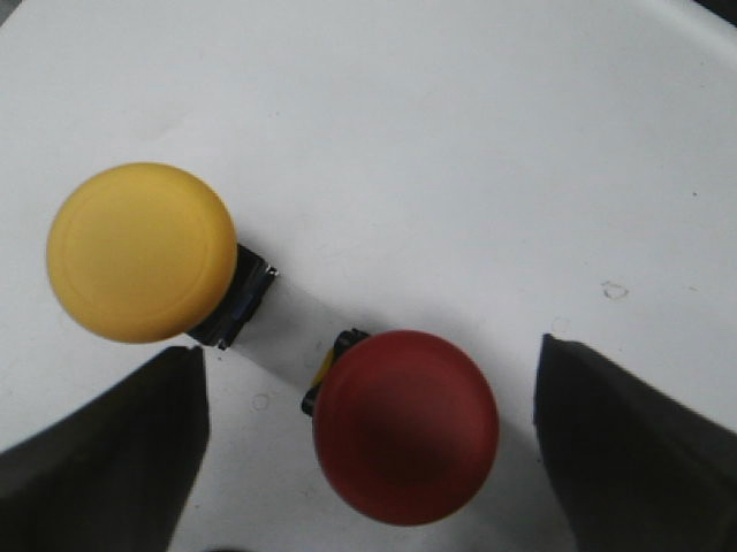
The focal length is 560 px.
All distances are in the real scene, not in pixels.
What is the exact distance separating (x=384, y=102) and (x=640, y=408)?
0.151 m

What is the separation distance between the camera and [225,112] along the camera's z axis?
0.203 metres

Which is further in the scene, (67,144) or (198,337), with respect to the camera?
(67,144)

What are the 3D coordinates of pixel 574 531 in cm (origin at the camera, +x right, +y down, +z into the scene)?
(3.5, 4.8, 9.8)

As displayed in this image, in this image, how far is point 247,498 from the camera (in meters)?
0.182

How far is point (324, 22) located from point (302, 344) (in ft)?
0.392

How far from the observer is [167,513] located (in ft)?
0.307

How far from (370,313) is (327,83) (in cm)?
8.6

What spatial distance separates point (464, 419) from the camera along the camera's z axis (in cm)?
11.7

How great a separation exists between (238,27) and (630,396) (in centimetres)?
18.4

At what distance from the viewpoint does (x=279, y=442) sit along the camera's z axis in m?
0.185

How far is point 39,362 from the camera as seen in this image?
0.603ft

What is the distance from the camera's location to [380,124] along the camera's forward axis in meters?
0.207

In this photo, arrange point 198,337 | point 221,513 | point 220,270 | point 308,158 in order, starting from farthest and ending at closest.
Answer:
point 308,158
point 221,513
point 198,337
point 220,270

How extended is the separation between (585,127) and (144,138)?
0.527ft

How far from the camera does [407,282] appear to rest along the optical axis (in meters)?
0.197

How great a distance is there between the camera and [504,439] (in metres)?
0.191

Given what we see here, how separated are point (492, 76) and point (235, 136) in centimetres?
9.8

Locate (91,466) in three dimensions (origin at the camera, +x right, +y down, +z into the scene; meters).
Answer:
(-0.035, 0.027, 0.072)

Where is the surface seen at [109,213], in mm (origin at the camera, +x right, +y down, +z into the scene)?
(-55, -8, 119)

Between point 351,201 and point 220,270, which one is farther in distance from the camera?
point 351,201

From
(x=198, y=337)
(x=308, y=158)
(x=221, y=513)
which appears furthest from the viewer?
(x=308, y=158)

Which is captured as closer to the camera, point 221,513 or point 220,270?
point 220,270
